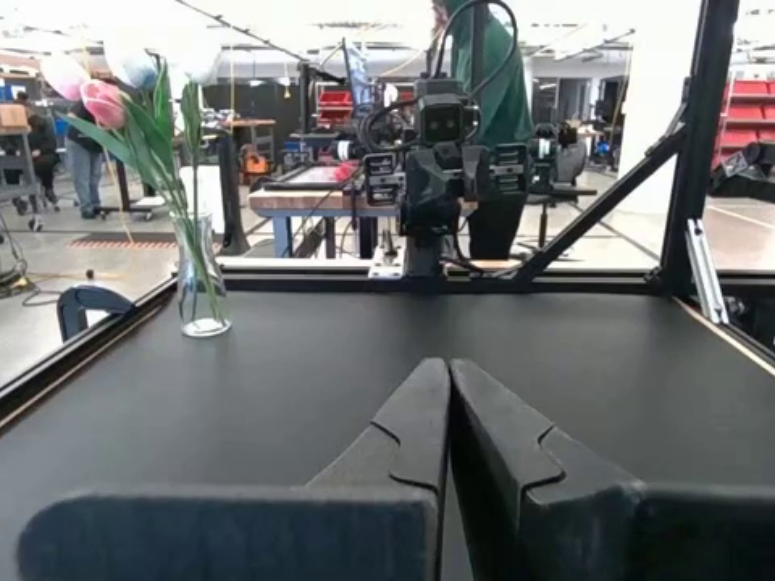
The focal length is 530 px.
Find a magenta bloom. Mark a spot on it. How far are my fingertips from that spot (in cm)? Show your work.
Where the fingertips would meet: at (452, 386), depth ≈ 11.0 cm
Magenta bloom: at (100, 96), depth ≈ 44.9 cm
Forward = object depth − fingertip depth = 44.9 − 11.0 = 33.9 cm
Right of the fingertips ≈ -27.2 cm
Down from the fingertips ≈ -19.2 cm
Distance = √(forward² + right² + down²) = √(33.9² + (-27.2)² + (-19.2)²) = 47.5 cm
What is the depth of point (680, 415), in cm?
44.3
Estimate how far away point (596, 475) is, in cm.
6.0
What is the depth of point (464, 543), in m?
0.32
